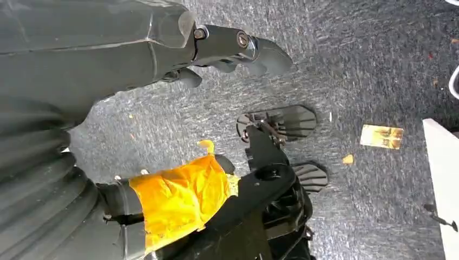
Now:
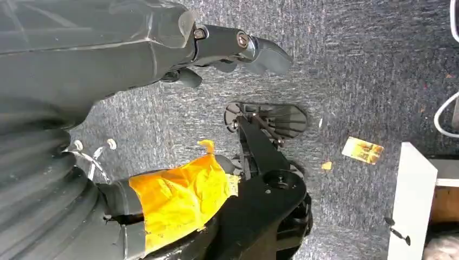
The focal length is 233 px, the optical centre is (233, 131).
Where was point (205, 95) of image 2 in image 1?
[216, 112]
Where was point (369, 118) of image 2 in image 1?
[379, 102]
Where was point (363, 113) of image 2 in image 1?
[372, 98]
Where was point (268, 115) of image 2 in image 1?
[277, 119]
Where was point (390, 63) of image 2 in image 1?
[386, 42]
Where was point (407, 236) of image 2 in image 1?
[453, 222]
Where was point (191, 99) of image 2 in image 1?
[205, 119]
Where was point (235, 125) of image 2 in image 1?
[246, 134]
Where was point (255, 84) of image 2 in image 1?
[259, 93]
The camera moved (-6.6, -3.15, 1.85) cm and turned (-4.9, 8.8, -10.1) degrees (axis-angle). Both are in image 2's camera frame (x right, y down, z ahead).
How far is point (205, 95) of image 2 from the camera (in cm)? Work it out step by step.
In image 1: (216, 112)
Lens distortion: small
With the camera's turn undone = (216, 112) rotated by (4.9, -8.8, 10.1) degrees = (185, 85)
Disparity in x = 185 - 205 = -20 px
Pixels from centre = 185 - 233 = -48 px
Depth = (focal length * move right - pixels from centre * move ahead) / disparity = (233 * (-6.6) - (-48) * 1.85) / (-20) = (-1537.8 - (-88.8)) / (-20) = -1449 / (-20) = 72.5 cm
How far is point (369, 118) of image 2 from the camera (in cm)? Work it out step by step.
In image 1: (379, 102)
Lens distortion: small
With the camera's turn undone = (379, 102) rotated by (4.9, -8.8, 10.1) degrees = (339, 106)
Disparity in x = 339 - 369 = -30 px
Pixels from centre = 339 - 233 = 106 px
Depth = (focal length * move right - pixels from centre * move ahead) / disparity = (233 * (-6.6) - 106 * 1.85) / (-30) = (-1537.8 - 196.1) / (-30) = -1733.9 / (-30) = 57.8 cm
